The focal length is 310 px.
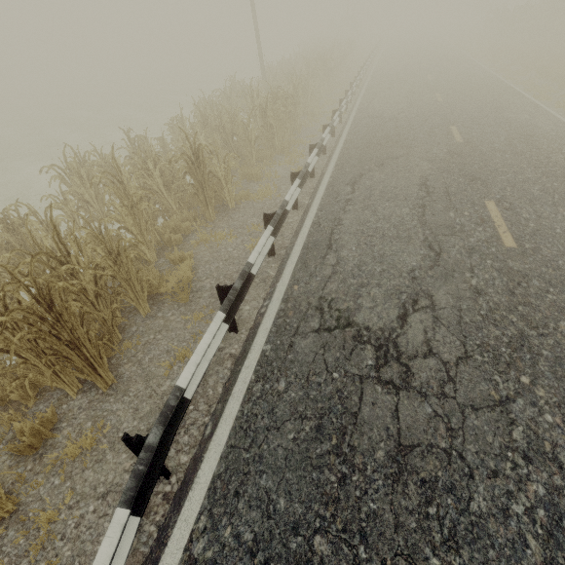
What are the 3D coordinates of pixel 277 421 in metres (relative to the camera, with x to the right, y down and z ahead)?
(-0.06, 1.52, 3.37)

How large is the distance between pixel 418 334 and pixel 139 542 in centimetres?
372

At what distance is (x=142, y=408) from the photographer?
384 centimetres

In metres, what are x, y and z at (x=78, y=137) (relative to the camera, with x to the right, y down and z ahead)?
(-11.96, -8.46, 18.48)

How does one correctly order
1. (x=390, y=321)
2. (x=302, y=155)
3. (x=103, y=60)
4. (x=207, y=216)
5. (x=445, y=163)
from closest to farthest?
1. (x=390, y=321)
2. (x=207, y=216)
3. (x=445, y=163)
4. (x=302, y=155)
5. (x=103, y=60)

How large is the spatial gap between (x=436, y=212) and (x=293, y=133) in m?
8.45

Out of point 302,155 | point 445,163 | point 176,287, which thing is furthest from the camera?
point 302,155

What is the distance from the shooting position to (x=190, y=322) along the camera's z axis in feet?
16.2

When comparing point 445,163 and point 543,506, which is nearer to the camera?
point 543,506

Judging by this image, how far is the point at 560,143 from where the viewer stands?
896cm

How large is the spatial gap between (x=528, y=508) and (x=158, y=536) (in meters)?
3.19

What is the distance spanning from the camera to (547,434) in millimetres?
2954

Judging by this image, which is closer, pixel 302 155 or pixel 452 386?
pixel 452 386

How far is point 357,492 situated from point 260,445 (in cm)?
102

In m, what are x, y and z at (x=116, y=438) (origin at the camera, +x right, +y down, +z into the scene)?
(-1.93, 1.82, 3.57)

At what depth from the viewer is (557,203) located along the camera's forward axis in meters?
6.32

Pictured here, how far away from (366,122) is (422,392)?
12.0m

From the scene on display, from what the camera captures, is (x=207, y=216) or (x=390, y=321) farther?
(x=207, y=216)

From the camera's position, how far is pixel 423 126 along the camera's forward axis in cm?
1123

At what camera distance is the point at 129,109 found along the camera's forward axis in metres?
24.4

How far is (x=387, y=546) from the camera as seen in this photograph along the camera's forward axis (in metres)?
2.44
